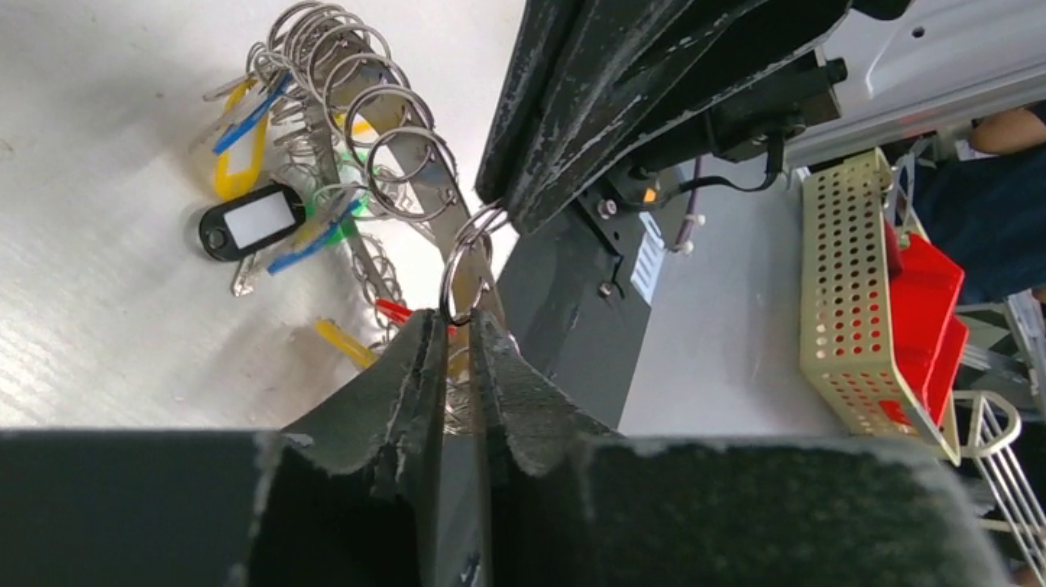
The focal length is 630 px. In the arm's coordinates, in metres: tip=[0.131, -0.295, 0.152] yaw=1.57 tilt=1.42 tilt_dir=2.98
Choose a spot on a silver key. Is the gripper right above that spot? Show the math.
Silver key: at (243, 286)
Spot straight below the gripper: (228, 405)
Gap right in the image ≈ -0.004 m
Gap up in the image ≈ 0.044 m
Image right, in the arm's axes = (cos(yaw), sin(yaw)) = (cos(1.57), sin(1.57)) = (0.001, 1.000)
Image up, in the arm's axes = (-sin(yaw), cos(yaw)) = (-1.000, 0.001)
Move = gap right * image right + gap up * image up = -0.004 * (0.001, 1.000) + 0.044 * (-1.000, 0.001) = (-0.044, -0.004) m
New position = tip + move = (0.131, -0.295) + (-0.044, -0.004) = (0.087, -0.299) m
Length of the move = sqrt((-0.044)^2 + (-0.004)^2) = 0.044 m
Lined up (within 0.02 m)? 0.044 >= 0.02, so no
